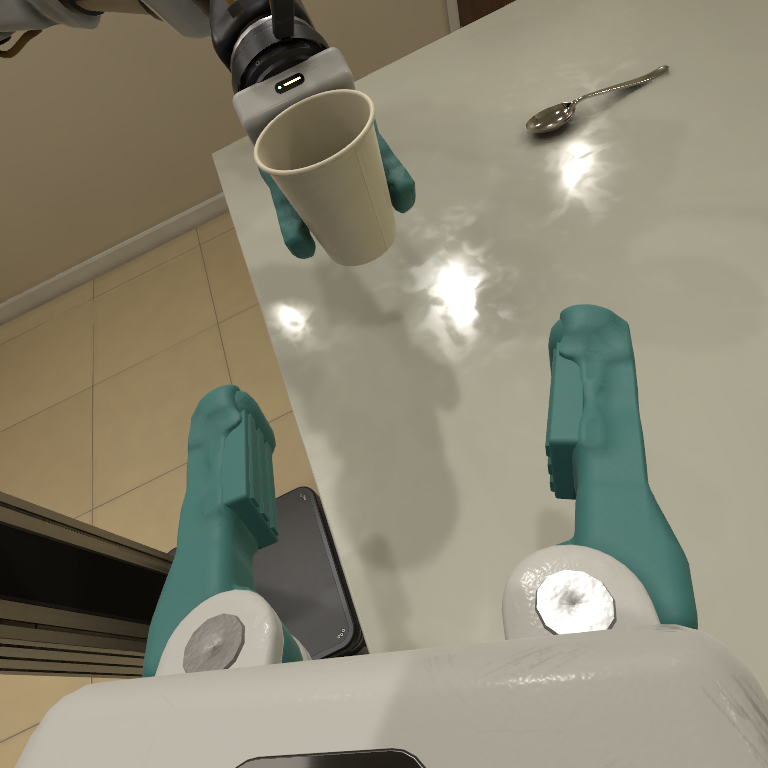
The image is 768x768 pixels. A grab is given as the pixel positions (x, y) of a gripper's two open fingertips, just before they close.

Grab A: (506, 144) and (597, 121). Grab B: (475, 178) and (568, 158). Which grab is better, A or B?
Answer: A

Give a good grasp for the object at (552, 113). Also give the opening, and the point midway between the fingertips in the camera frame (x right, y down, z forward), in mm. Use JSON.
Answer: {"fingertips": [[561, 97], [598, 119]], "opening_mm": 53, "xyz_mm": [175, -247, 431]}

